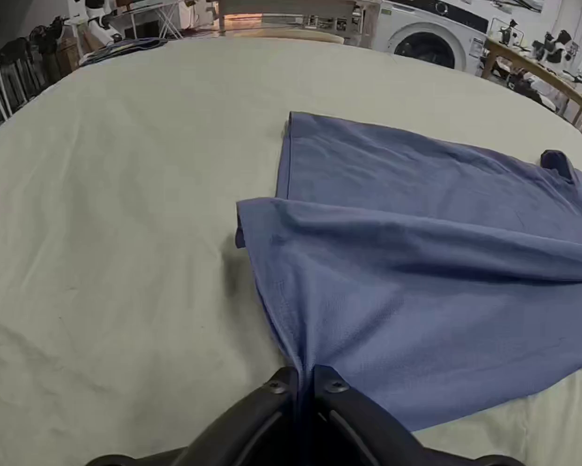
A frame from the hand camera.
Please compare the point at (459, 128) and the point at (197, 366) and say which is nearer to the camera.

The point at (197, 366).

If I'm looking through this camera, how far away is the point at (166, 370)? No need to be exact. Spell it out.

One hundred thirty-five millimetres.

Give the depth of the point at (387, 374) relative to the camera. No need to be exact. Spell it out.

One hundred forty millimetres.

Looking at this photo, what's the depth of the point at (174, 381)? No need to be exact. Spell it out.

One hundred thirty-one millimetres.

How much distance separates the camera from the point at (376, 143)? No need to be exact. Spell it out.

Two hundred eighty millimetres.

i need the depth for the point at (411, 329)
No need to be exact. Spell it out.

One hundred fifty-eight millimetres.

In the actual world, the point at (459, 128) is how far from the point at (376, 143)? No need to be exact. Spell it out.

Two hundred twelve millimetres.

